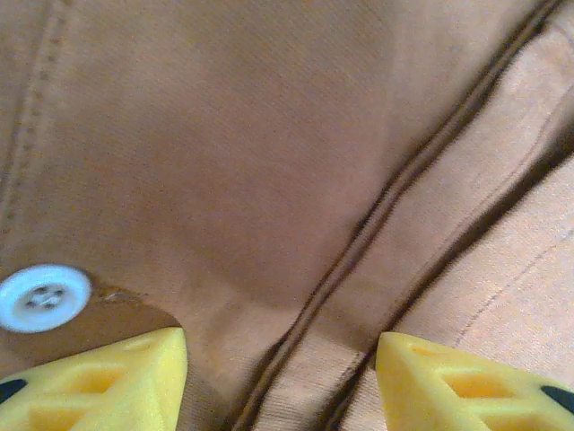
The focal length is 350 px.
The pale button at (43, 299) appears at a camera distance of 7.4 centimetres.
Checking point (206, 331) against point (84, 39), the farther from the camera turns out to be point (206, 331).
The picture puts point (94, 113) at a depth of 6.7 centimetres.
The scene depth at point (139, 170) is 7.3 centimetres.
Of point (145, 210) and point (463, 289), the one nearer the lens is point (145, 210).
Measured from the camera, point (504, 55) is 7.9 centimetres away.
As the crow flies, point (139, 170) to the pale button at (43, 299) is 3.4 centimetres.
